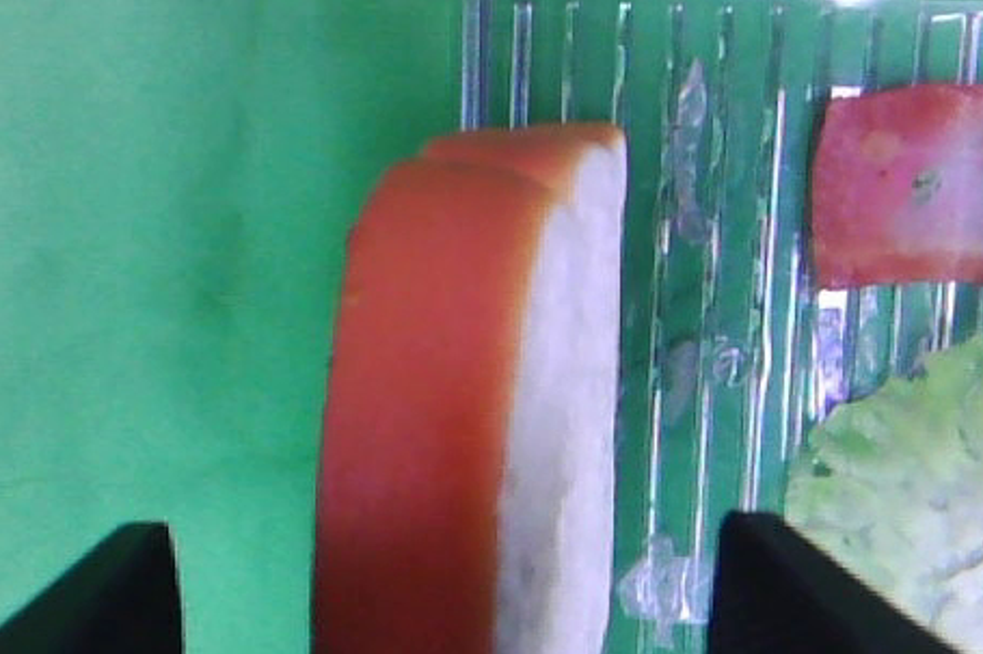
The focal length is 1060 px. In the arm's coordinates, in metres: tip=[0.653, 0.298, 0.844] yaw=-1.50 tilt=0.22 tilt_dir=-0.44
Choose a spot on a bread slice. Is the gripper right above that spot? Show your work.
Bread slice: at (465, 488)
Spot straight below the gripper: (440, 593)
Error right in the picture ≈ 0.000 m
Error up in the picture ≈ 0.018 m
Picture right, in the arm's axes = (cos(yaw), sin(yaw)) = (cos(-1.50), sin(-1.50)) = (0.071, -0.997)
Picture up, in the arm's axes = (-sin(yaw), cos(yaw)) = (0.997, 0.071)
Move = error right · picture right + error up · picture up = 0.000 · (0.071, -0.997) + 0.018 · (0.997, 0.071) = (0.018, 0.001) m
New position = tip + move = (0.653, 0.298) + (0.018, 0.001) = (0.671, 0.299) m
Distance to move = √(0.018² + 0.001²) = 0.018 m
Lined up (within 0.02 m)? 0.018 < 0.02, so yes
